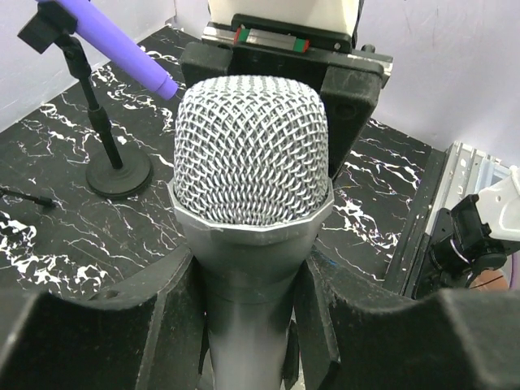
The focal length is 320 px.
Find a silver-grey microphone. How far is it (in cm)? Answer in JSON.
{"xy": [249, 187], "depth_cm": 7.7}
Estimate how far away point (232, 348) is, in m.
0.123
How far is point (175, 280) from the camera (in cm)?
8.4
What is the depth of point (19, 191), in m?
0.513
